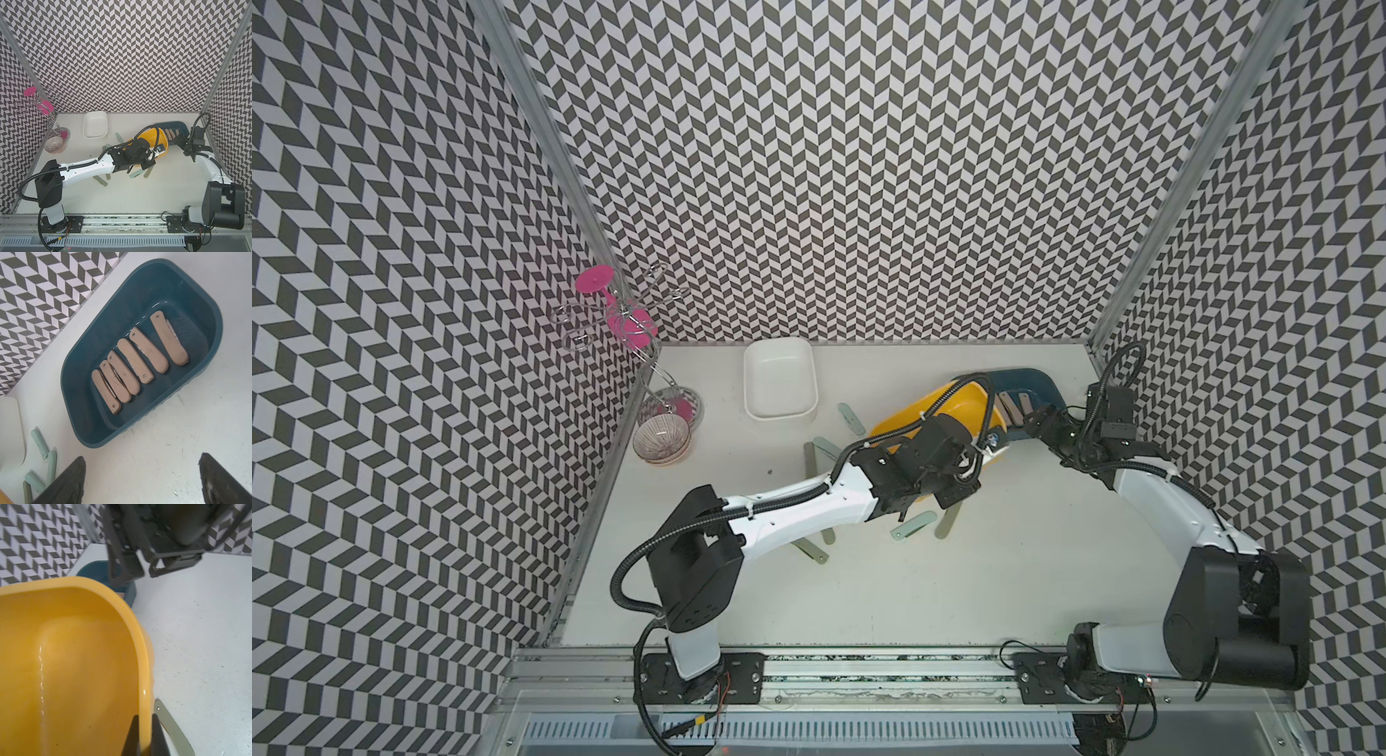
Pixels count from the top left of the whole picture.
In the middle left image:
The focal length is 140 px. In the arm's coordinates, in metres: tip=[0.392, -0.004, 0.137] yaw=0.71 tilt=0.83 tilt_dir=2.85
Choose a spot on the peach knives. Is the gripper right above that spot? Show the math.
Peach knives: at (135, 359)
Where the gripper would land: (176, 436)
Offset right in the image ~ -0.061 m
Offset up in the image ~ 0.116 m
Image right, in the arm's axes = (cos(yaw), sin(yaw)) = (cos(0.71), sin(0.71)) = (0.758, 0.652)
Image up, in the arm's axes = (-sin(yaw), cos(yaw)) = (-0.652, 0.758)
Move = offset right * image right + offset up * image up = -0.061 * (0.758, 0.652) + 0.116 * (-0.652, 0.758) = (-0.122, 0.048) m
Goal = tip + move = (0.392, -0.004) + (-0.122, 0.048) = (0.270, 0.044) m
Length of the move = sqrt((-0.122)**2 + 0.048**2) = 0.131 m
Lined up (within 0.02 m)? 0.131 >= 0.02, so no
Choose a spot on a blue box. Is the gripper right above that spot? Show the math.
Blue box: at (139, 295)
Where the gripper would land: (176, 436)
Offset right in the image ~ -0.039 m
Offset up in the image ~ 0.209 m
Image right, in the arm's axes = (cos(yaw), sin(yaw)) = (cos(0.71), sin(0.71)) = (0.758, 0.652)
Image up, in the arm's axes = (-sin(yaw), cos(yaw)) = (-0.652, 0.758)
Move = offset right * image right + offset up * image up = -0.039 * (0.758, 0.652) + 0.209 * (-0.652, 0.758) = (-0.166, 0.133) m
Goal = tip + move = (0.392, -0.004) + (-0.166, 0.133) = (0.226, 0.129) m
Length of the move = sqrt((-0.166)**2 + 0.133**2) = 0.213 m
Lined up (within 0.02 m)? 0.213 >= 0.02, so no
